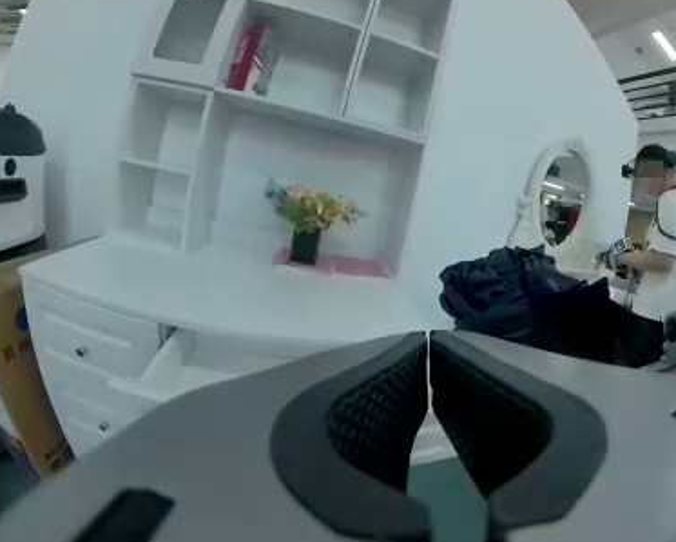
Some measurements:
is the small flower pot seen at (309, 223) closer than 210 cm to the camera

yes

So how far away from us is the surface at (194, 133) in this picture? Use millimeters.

959 mm

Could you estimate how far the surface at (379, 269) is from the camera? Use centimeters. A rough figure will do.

108 cm

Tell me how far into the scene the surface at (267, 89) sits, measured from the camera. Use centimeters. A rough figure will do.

92 cm

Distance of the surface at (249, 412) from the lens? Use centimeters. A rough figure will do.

7 cm

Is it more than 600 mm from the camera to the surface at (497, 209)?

yes

